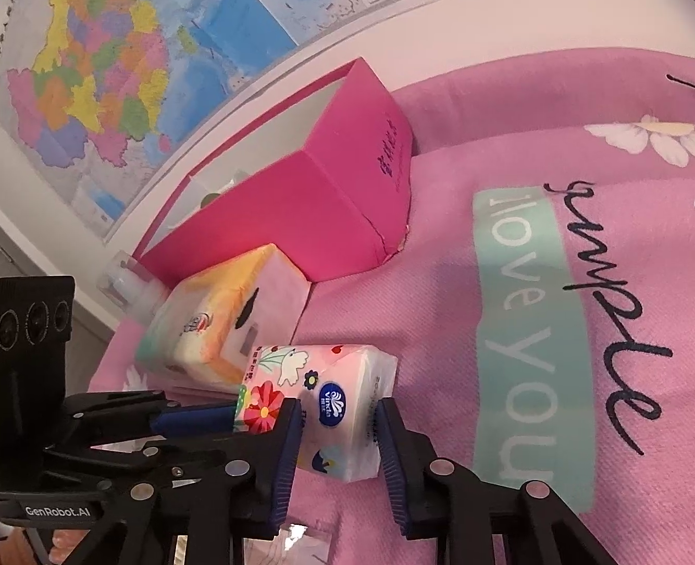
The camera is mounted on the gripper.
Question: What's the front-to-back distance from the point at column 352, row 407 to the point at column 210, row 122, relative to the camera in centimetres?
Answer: 26.5 cm.

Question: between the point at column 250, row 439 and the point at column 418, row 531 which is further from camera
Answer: The point at column 250, row 439.

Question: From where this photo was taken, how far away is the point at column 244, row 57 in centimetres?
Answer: 29.0 cm.

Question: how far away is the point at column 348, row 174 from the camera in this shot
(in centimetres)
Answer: 16.7 cm.

